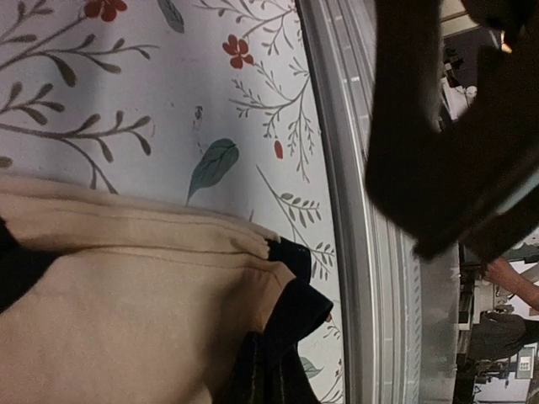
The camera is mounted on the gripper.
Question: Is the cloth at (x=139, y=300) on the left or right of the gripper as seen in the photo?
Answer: Left

